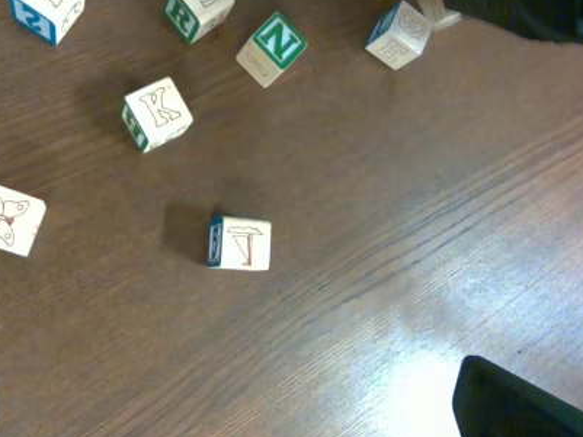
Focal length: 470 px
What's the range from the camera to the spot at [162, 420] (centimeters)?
27.6
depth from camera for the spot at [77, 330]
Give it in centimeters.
26.1
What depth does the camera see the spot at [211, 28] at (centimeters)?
31.5
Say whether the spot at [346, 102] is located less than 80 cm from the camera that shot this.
yes
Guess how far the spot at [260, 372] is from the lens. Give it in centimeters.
30.6
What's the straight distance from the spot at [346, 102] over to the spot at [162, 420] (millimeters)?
253
